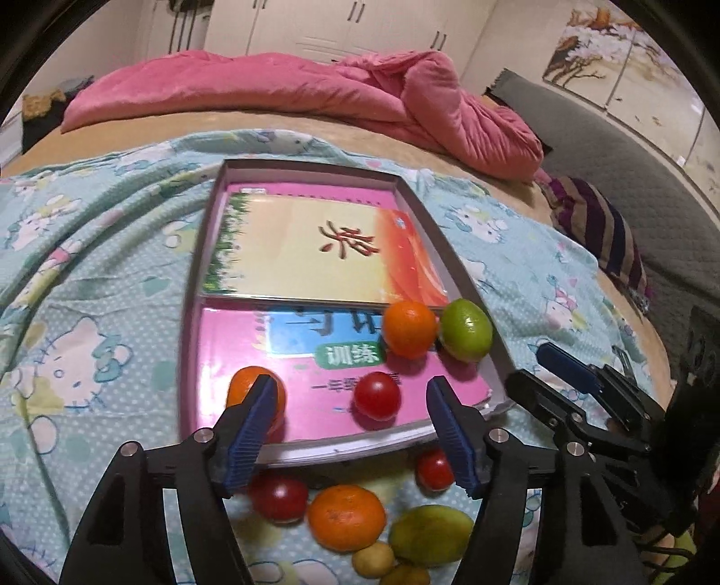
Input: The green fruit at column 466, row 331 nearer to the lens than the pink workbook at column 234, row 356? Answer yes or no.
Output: No.
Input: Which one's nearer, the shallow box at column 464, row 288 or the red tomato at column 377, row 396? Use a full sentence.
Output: In the depth comparison of the shallow box at column 464, row 288 and the red tomato at column 377, row 396, the closer one is the red tomato.
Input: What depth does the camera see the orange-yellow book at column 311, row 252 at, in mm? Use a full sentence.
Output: The orange-yellow book at column 311, row 252 lies at roughly 229 millimeters from the camera.
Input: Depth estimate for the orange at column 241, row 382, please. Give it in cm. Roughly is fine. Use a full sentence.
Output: From the viewpoint of this photo, the orange at column 241, row 382 is 13 centimeters away.
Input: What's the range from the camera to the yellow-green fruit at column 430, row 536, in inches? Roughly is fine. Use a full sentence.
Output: From where the picture was taken, the yellow-green fruit at column 430, row 536 is about 4 inches away.
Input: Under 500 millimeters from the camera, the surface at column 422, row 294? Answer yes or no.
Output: Yes.
